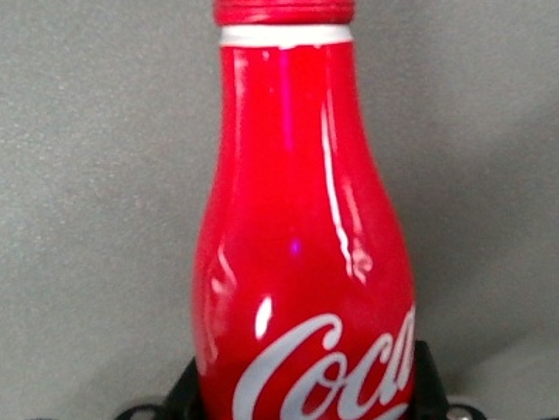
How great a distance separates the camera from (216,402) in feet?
0.372

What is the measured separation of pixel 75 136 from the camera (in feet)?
0.488

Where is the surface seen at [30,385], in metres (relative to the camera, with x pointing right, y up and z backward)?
(-0.075, -0.053, -0.178)

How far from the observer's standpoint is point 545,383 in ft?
0.514

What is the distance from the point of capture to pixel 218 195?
0.106 metres

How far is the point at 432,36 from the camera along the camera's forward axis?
0.420 ft

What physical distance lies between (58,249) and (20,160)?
2.7cm

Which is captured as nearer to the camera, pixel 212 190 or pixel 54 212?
pixel 212 190

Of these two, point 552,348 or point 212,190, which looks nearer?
point 212,190

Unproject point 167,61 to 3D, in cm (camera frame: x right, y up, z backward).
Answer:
(-2.8, 3.7, -13.9)

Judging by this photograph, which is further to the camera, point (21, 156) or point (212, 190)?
point (21, 156)

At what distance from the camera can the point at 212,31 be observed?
135mm

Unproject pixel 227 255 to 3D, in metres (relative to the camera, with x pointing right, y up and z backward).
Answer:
(-0.009, -0.008, -0.103)

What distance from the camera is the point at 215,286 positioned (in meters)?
0.105

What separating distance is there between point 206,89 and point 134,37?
0.85 inches

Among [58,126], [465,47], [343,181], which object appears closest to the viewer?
[343,181]

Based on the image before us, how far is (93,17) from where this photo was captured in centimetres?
13.7

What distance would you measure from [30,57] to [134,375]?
0.312 feet

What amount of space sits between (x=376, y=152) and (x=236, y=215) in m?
0.053

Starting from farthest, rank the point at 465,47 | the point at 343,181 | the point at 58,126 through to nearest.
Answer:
1. the point at 58,126
2. the point at 465,47
3. the point at 343,181

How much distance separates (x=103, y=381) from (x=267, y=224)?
0.103 m

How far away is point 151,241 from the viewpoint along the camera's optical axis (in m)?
0.156

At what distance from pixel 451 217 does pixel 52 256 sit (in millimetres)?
111
